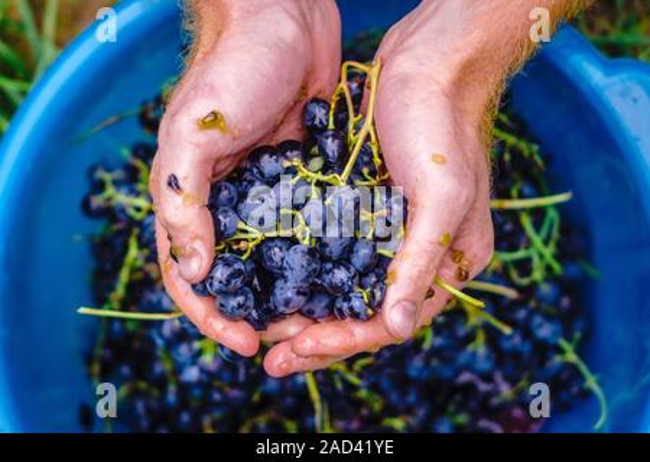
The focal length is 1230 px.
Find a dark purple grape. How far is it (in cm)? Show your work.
Position in the image: (226, 275)
Endpoints: (210, 292), (240, 259)
Size in pixels = √((240 - 210)² + (292 - 259)²) = 45 px
True size ≈ 1.6 cm
Depth = focal length × true size / size in pixels = 1230 × 1.6 / 45 = 43.7 cm
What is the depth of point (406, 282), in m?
0.431
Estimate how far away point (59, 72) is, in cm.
53.3
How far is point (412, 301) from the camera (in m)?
0.432
